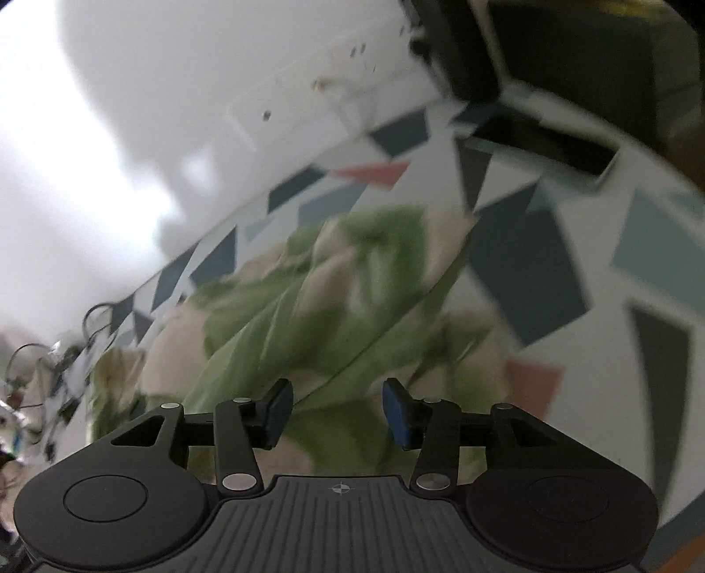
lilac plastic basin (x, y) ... lilac plastic basin not found
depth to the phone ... 27.2 centimetres
